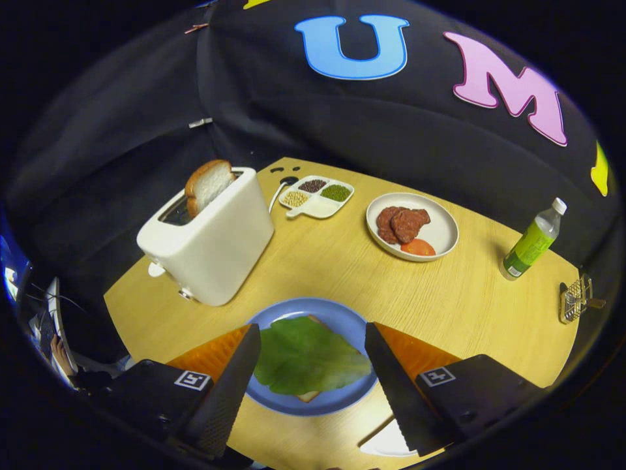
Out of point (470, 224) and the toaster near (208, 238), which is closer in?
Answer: That's the toaster near (208, 238).
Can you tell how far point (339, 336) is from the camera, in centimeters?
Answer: 25.3 centimeters or so.
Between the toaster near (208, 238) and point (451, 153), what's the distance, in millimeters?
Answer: They're about 583 millimeters apart.
